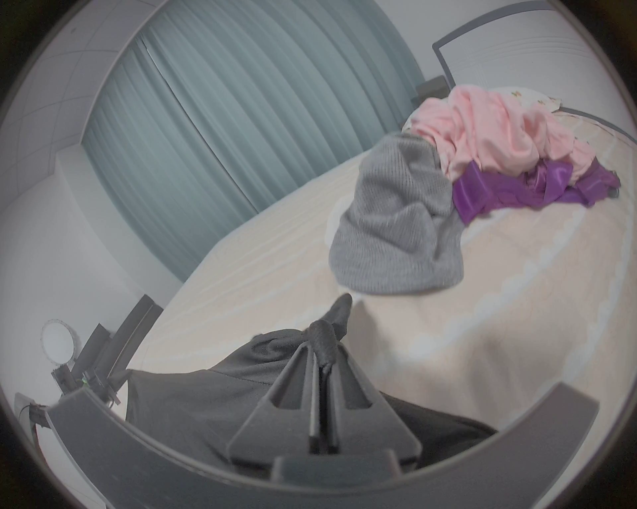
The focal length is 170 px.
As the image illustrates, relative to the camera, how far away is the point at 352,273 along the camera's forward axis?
0.161 m

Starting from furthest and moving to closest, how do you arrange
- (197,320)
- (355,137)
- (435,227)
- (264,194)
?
(264,194), (355,137), (197,320), (435,227)

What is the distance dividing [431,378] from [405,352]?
0.087 feet

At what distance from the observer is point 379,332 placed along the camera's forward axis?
0.422 feet

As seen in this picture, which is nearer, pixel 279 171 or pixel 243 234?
pixel 243 234

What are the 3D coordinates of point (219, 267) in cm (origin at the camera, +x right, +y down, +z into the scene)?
(-36.8, 4.9, 58.2)

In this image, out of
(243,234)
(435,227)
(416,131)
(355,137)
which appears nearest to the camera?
(435,227)

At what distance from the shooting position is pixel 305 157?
1.177 m

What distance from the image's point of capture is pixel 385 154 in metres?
0.138

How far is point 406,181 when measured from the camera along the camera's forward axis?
133mm

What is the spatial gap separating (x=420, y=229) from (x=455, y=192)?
3.04 inches

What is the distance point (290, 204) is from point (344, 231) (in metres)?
0.598

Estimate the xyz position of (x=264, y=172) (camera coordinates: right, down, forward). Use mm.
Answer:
(-427, -642, 1236)

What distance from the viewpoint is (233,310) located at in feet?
0.929

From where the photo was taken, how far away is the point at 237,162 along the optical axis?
46.73 inches

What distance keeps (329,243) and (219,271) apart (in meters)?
0.461

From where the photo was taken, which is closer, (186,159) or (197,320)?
(197,320)

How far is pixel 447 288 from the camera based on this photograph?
12.1 cm

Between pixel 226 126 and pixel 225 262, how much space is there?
3.776 ft

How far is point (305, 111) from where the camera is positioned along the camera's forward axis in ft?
3.252

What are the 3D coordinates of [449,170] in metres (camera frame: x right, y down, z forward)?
(0.136, -0.088, 0.142)

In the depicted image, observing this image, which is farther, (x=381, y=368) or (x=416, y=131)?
(x=416, y=131)

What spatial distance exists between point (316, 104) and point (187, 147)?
43.69 inches
